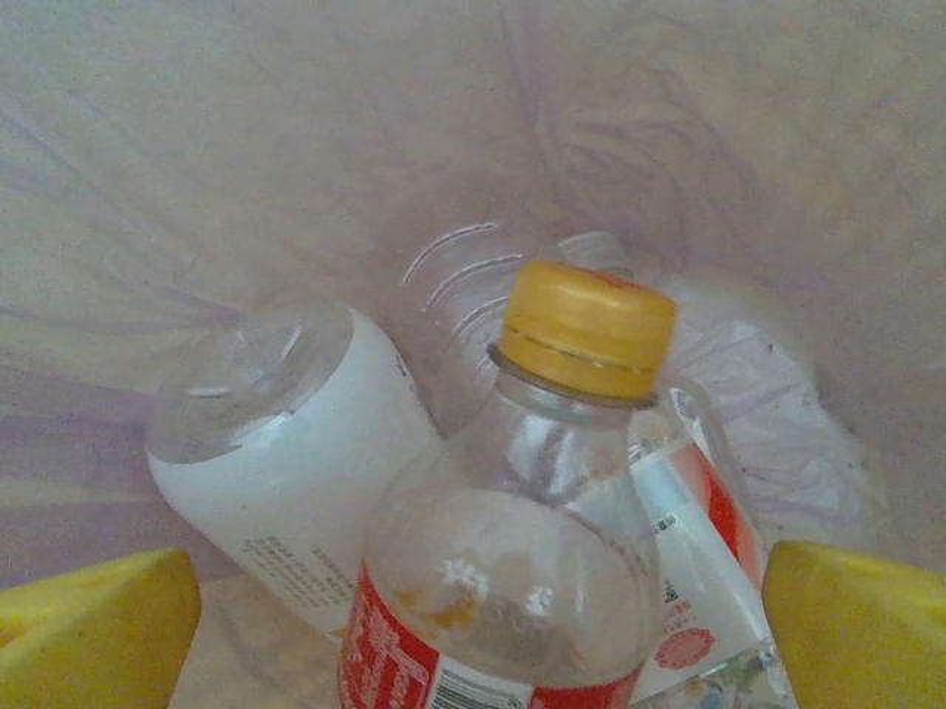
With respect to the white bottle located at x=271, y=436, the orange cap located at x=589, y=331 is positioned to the right in the frame.
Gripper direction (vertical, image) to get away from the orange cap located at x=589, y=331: down.
